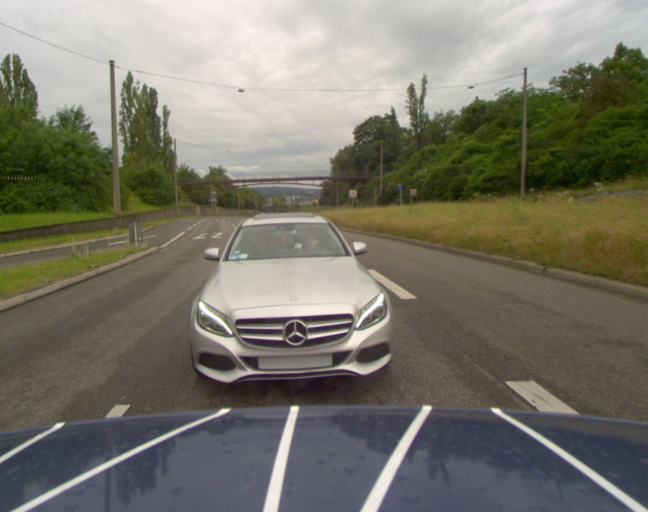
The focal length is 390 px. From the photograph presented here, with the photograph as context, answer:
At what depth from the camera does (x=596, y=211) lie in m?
10.0

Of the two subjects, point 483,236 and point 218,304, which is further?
point 483,236

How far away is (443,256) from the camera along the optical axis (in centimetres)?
1210

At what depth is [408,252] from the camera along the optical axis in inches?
530

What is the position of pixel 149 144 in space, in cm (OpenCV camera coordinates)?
(-3559, -2259, 7504)

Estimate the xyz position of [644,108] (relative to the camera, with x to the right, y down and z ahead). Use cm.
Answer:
(2228, -1045, 2811)

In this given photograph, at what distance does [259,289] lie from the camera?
3.77m

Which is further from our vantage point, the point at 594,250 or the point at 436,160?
the point at 436,160

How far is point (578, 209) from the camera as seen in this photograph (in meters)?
12.2

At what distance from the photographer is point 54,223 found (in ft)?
69.4

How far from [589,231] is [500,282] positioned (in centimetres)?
211

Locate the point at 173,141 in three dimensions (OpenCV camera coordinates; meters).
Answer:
(-27.91, -21.08, 68.14)

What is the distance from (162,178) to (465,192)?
36.1 metres

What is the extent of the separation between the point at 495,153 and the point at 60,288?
47858mm

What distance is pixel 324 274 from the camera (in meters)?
4.27

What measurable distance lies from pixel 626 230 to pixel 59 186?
3187 centimetres

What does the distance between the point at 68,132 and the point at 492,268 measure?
103 ft

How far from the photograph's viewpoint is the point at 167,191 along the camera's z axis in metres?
48.2

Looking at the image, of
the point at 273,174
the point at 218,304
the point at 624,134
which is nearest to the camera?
the point at 218,304

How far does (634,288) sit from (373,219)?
1514cm

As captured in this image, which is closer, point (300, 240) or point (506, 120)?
point (300, 240)

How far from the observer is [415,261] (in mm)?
11370

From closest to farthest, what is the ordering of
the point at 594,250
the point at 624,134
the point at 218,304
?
the point at 218,304 < the point at 594,250 < the point at 624,134
